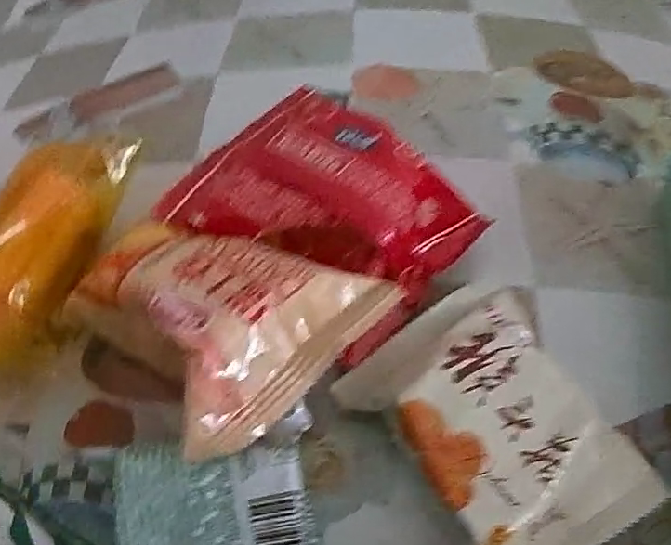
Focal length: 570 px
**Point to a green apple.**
No green apple in this image.

**Range to pixel 426,500? Answer in inches. Roughly is fine.**
6

**Farther one, pixel 117,201 or pixel 311,3?**
pixel 311,3

**In this picture, how far from the camera is the red packet at 323,187? Answer in inches. Roughly is fine.**
7

**what is distance of the orange-yellow wrapped bun to the camera
Answer in inches. Roughly is fine.**
7

**Where in the image can you see a cream packet?**
519,428

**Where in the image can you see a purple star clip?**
Purple star clip not visible.

